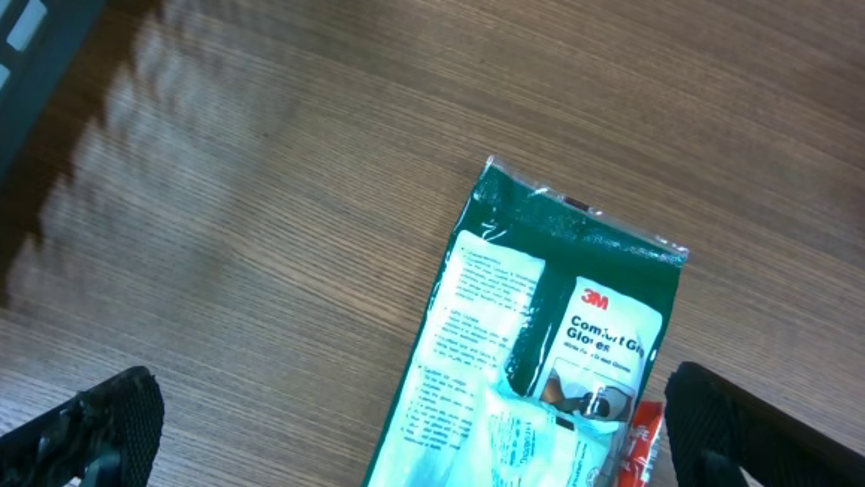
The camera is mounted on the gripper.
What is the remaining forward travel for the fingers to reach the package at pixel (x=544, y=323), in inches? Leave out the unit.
5.7
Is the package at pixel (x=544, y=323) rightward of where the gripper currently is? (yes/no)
yes
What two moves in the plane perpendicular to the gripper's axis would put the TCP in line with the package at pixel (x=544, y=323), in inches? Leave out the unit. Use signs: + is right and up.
(2.8, -3.7)
